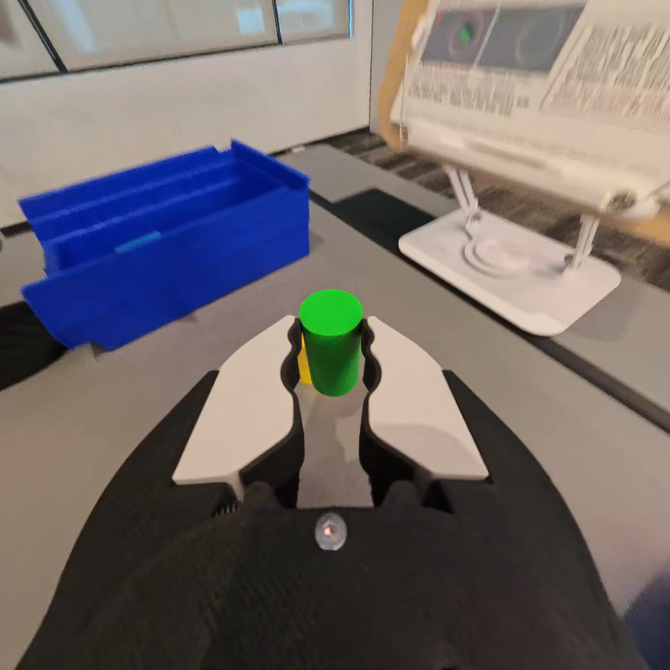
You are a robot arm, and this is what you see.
Farther one, the spot at column 417, row 481 or the spot at column 114, row 355? -> The spot at column 114, row 355
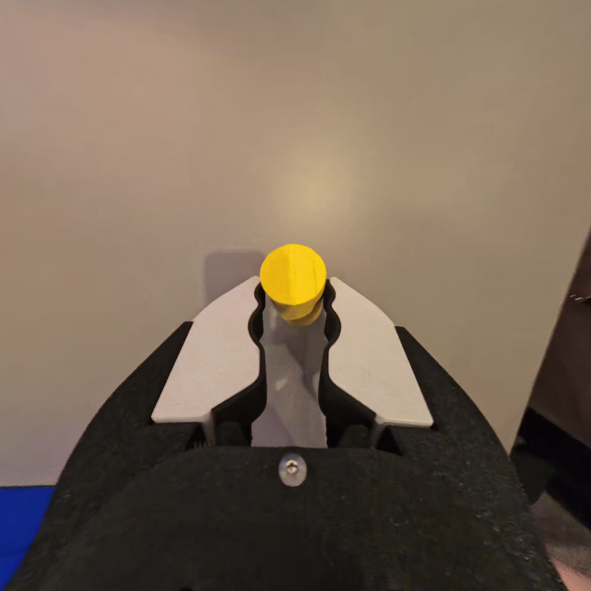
Farther one, the spot at column 410, row 42 or the spot at column 422, row 386? -> The spot at column 410, row 42
